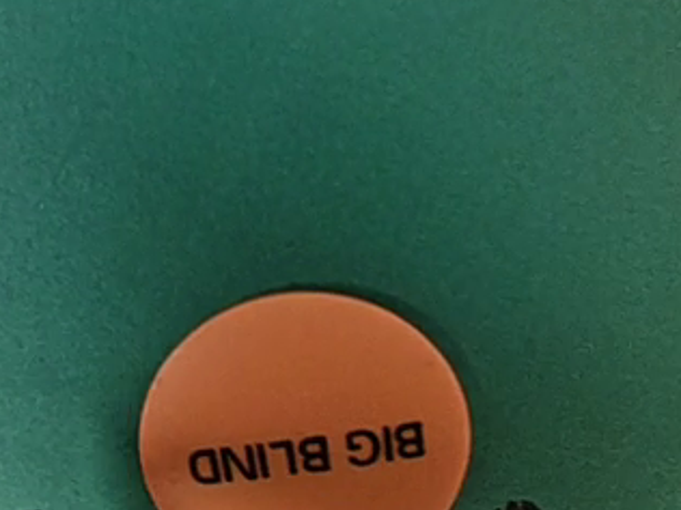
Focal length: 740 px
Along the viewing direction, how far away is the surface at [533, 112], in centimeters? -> The surface at [533, 112] sits about 10.3 cm away.
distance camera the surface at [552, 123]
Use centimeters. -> It's about 10.3 cm away.
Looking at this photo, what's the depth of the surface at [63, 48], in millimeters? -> It's about 97 mm away.
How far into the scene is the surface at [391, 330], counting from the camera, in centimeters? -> I'd estimate 10.5 cm.
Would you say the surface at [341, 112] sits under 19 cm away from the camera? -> yes
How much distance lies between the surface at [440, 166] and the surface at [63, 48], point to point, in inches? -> Close to 2.2 in.
